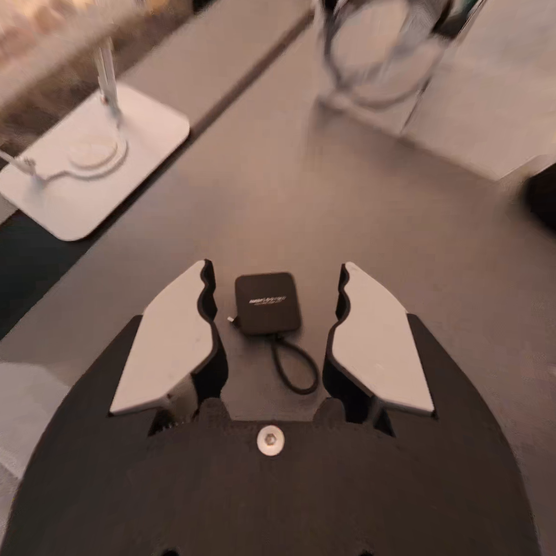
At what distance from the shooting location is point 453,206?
0.28 m

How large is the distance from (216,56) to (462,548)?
529mm

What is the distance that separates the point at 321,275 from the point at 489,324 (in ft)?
0.57

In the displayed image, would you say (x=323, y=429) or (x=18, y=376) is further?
(x=18, y=376)

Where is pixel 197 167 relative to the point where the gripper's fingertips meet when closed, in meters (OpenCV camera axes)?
(-0.105, -0.137, 0.162)

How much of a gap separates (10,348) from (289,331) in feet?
0.96

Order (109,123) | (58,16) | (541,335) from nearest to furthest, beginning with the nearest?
(58,16) < (541,335) < (109,123)

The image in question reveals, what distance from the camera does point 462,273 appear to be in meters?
0.25

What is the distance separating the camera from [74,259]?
27.2 centimetres

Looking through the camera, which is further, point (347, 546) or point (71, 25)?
point (71, 25)

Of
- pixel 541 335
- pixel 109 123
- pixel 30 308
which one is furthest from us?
pixel 109 123

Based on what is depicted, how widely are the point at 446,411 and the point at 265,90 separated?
1.395 ft

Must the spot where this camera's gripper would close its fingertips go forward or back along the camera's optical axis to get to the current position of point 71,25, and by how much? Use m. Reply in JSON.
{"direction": "forward", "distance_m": 0.029}

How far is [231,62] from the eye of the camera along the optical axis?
0.36 meters

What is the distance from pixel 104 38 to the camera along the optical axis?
0.620 ft

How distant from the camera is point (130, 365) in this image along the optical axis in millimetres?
69

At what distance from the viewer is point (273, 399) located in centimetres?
22.3

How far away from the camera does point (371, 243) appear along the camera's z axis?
26.7 centimetres

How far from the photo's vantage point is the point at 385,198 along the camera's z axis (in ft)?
0.93

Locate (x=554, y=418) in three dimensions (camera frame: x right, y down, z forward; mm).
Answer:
(250, 127, 211)

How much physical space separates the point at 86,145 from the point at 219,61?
238mm

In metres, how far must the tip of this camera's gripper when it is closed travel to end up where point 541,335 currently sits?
0.28

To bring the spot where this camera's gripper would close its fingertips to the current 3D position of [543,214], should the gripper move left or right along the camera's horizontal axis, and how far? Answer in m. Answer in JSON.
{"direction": "right", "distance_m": 0.299}

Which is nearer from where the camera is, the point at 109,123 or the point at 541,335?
the point at 541,335

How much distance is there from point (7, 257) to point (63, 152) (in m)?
0.15

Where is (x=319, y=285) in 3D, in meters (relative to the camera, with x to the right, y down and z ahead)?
(0.045, 0.008, 0.255)

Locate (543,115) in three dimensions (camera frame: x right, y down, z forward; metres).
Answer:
(0.244, -0.150, 0.214)
